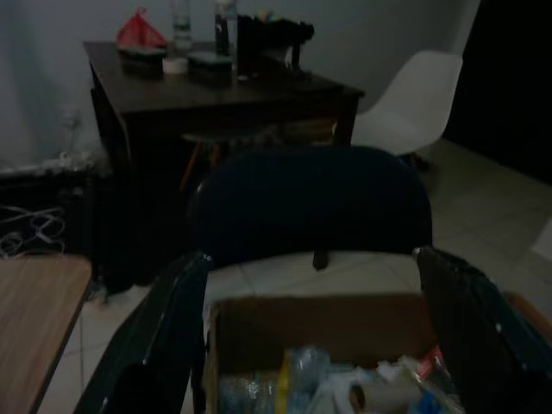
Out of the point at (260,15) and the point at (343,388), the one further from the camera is the point at (260,15).
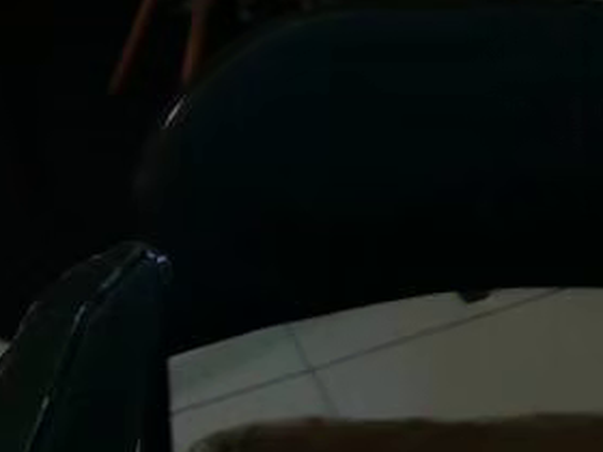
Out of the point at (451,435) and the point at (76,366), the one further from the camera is the point at (451,435).
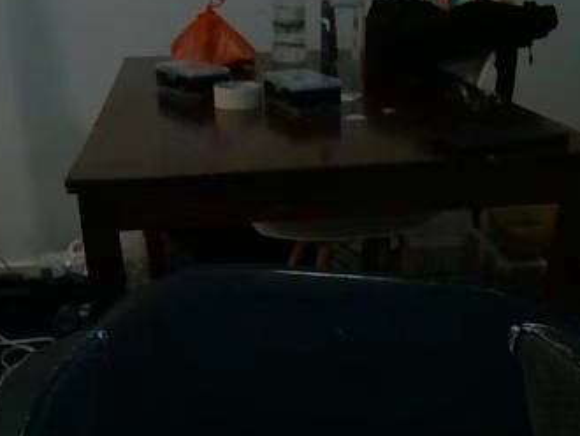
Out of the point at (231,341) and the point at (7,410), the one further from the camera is the point at (231,341).
